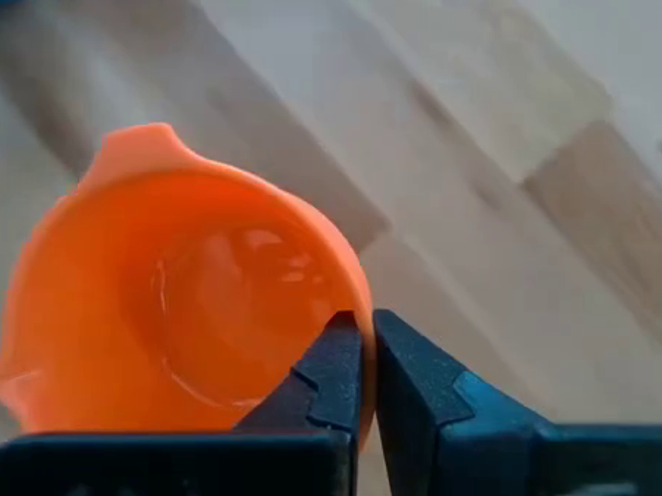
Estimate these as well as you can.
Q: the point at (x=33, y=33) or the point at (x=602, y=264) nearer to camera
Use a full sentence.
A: Between the point at (x=33, y=33) and the point at (x=602, y=264), the one that comes first in depth is the point at (x=602, y=264).
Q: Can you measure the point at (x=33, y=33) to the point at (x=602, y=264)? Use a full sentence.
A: A straight line from the point at (x=33, y=33) to the point at (x=602, y=264) would be 0.247 m long.
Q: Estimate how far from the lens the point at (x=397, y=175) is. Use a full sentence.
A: The range from the camera to the point at (x=397, y=175) is 0.181 m.
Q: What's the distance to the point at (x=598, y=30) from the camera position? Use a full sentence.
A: The camera is separated from the point at (x=598, y=30) by 0.171 m.
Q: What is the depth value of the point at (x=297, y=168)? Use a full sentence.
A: Relative to the camera, the point at (x=297, y=168) sits at a depth of 0.186 m.
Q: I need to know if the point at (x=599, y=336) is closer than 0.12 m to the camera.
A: No.
